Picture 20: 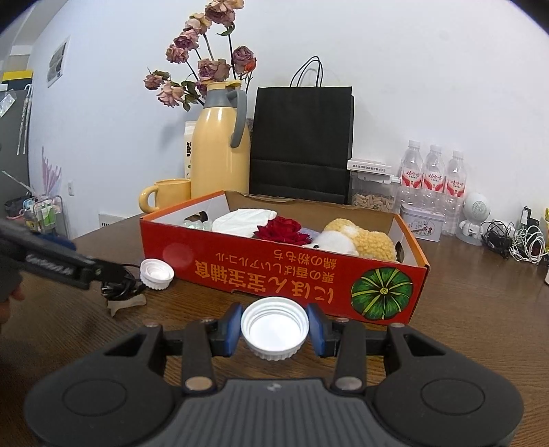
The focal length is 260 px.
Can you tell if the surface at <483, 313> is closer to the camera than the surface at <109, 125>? Yes
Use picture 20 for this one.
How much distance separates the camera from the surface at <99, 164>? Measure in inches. 41.1
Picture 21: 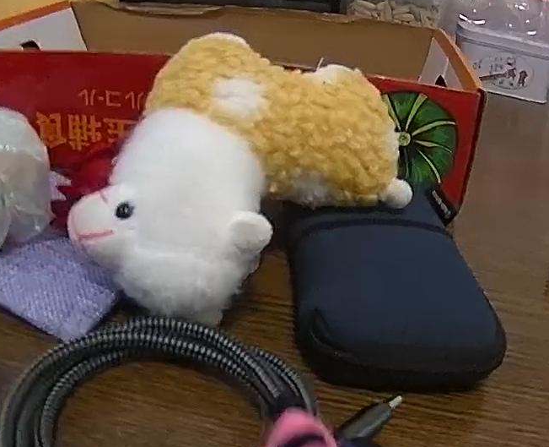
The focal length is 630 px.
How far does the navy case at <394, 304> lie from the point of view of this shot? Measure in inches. 8.1
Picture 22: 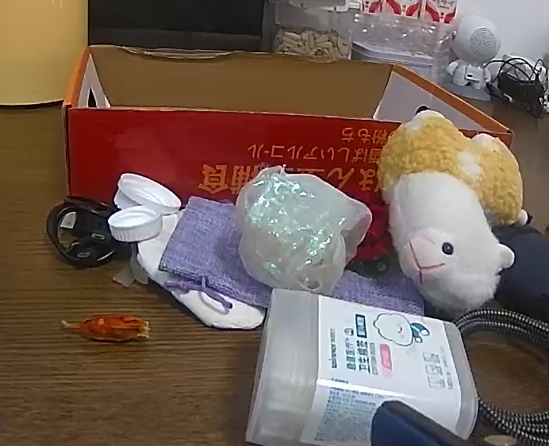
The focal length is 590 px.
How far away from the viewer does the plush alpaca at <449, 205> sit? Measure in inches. 12.2
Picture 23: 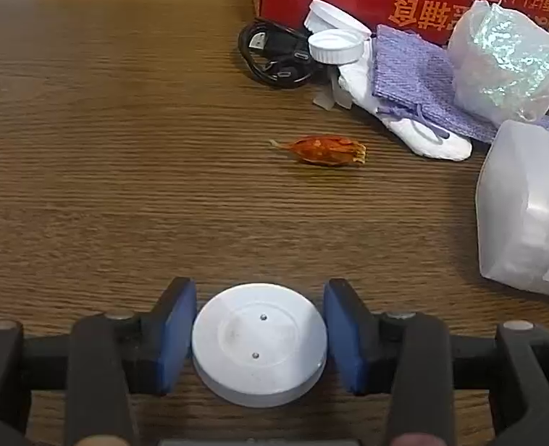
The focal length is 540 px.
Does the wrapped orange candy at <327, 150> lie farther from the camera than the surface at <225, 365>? Yes
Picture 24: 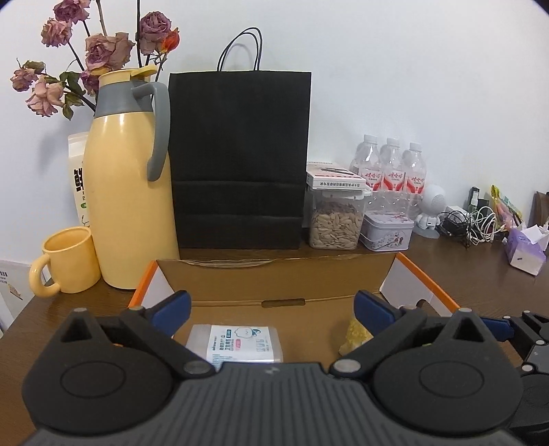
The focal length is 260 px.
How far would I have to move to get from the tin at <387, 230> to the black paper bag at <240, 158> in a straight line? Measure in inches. 12.5
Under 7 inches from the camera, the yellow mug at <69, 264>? No
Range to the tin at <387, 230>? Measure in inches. 18.9
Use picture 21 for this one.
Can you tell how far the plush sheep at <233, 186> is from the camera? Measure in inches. 8.3
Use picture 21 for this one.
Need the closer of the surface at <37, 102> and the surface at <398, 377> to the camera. surface at <398, 377>
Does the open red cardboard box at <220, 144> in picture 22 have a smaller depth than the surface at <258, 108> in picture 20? Yes
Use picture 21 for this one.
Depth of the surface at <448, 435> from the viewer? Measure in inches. 7.4
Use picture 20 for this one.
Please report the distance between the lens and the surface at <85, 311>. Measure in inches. 8.6
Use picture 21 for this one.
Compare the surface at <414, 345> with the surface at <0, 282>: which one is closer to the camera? surface at <414, 345>
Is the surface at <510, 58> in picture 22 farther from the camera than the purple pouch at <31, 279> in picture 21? Yes
